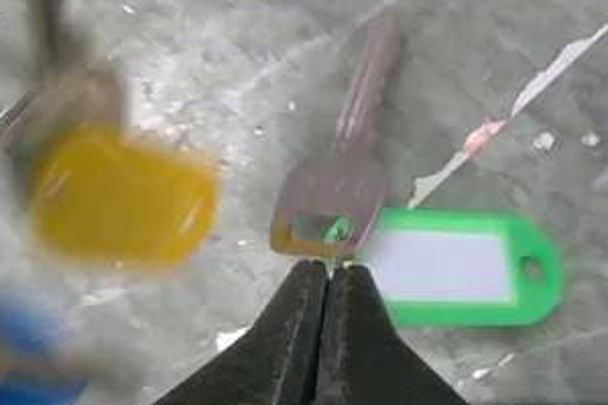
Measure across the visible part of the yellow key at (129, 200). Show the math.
Real size: about 4.1 cm
Edges: (34, 177), (210, 221)
Size in pixels = sqrt((210 - 34)^2 + (221 - 177)^2) = 181 px
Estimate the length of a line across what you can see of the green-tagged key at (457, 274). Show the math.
Real size: about 2.2 cm
Edges: (457, 212), (457, 324)
Size in pixels = 324 - 212 = 112 px
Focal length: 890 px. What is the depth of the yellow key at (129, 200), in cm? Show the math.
Distance = focal length * real size / size in pixels = 890 * 4.1 / 181 = 20.2 cm
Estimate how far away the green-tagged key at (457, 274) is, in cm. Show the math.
Distance = focal length * real size / size in pixels = 890 * 2.2 / 112 = 17.5 cm
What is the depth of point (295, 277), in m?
0.13
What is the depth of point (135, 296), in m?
0.20
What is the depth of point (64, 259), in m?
0.20
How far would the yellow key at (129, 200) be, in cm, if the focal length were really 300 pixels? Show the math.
Distance = focal length * real size / size in pixels = 300 * 4.1 / 181 = 6.8 cm
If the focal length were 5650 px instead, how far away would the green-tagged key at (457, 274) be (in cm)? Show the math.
Distance = focal length * real size / size in pixels = 5650 * 2.2 / 112 = 111.0 cm
